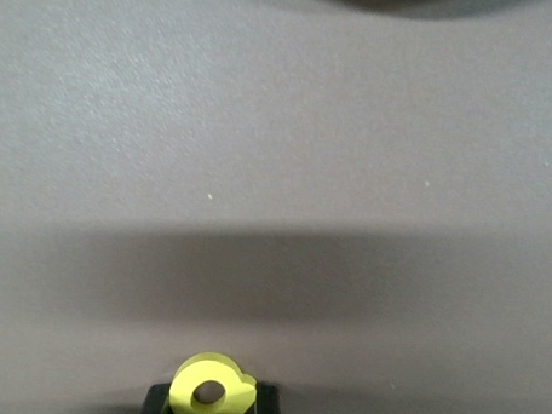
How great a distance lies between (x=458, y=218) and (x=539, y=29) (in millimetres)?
65

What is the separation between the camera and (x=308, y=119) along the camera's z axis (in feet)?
0.496

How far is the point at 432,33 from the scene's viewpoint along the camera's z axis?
15.5cm

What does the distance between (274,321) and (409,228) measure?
0.178 feet

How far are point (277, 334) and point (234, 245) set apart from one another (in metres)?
0.033

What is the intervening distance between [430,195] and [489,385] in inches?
2.77

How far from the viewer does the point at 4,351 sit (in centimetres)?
14.2

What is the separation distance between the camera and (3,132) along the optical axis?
139 millimetres

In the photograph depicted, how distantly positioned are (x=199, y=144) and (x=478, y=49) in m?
0.094

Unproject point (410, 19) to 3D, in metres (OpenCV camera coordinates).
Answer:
(0.042, -0.058, 0.154)

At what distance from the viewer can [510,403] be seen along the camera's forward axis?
16.6 centimetres

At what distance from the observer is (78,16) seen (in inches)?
5.53

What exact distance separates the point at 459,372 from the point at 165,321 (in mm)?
102

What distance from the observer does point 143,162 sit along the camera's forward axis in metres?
0.145

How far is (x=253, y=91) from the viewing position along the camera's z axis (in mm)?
149

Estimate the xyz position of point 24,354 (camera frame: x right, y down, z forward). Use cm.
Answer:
(-8.1, 4.8, 14.3)

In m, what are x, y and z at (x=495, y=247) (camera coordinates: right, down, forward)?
(0.073, 0.014, 0.162)

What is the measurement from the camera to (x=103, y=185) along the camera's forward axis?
14.4cm
